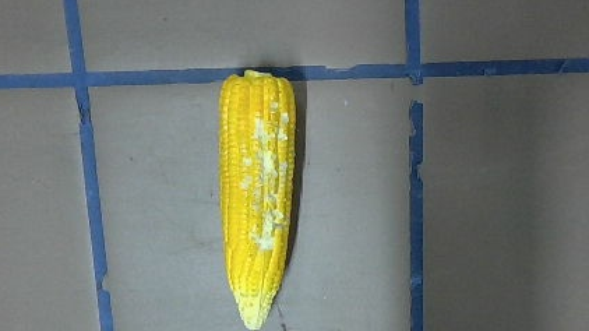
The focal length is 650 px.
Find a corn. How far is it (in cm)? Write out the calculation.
Location: (256, 141)
Edge pixels: (257, 71), (257, 328)
Size in pixels = 328 - 71 = 257 px
Physical size ≈ 18.3 cm
Distance from the camera = focal length · physical size / size in pixels = 650 · 18.3 / 257 = 46.3 cm
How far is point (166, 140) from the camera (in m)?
0.475
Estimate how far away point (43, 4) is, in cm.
45.3
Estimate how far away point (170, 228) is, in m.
0.490
